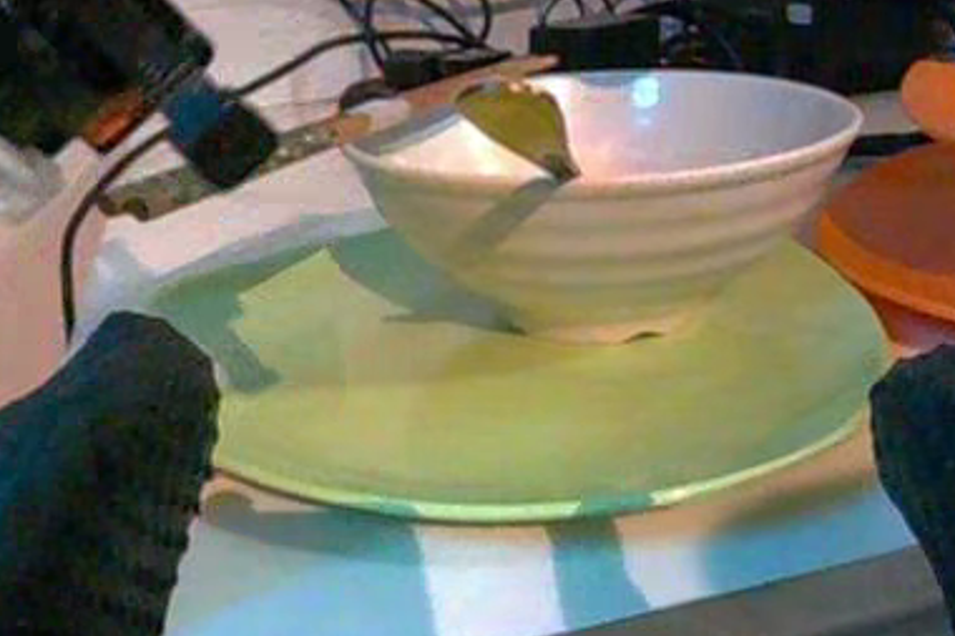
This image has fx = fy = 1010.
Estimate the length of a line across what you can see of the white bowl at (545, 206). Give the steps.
Actual size ≈ 12.6 cm
Endpoints: (375, 206), (813, 206)
Size in the image = 813 - 375 = 438 px
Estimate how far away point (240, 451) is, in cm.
26.2
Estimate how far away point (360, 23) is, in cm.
77.8
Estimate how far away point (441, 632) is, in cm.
20.8
